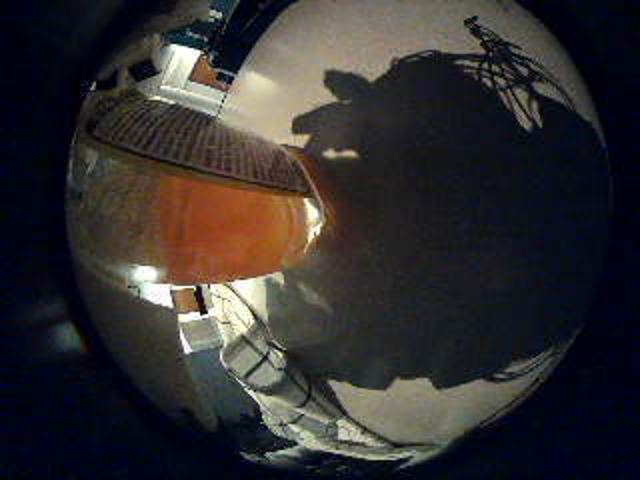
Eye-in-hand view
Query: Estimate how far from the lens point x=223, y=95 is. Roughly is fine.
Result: 3.24 m.
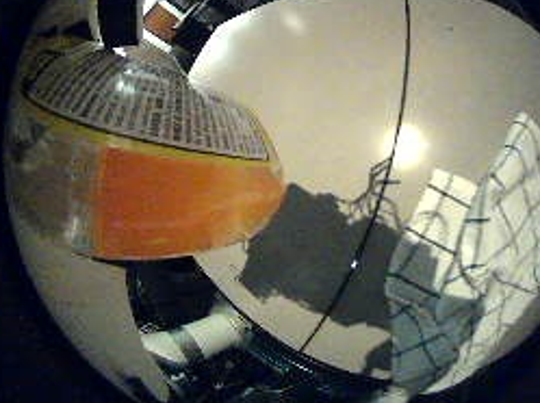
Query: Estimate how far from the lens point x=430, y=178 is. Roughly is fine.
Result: 0.13 m.
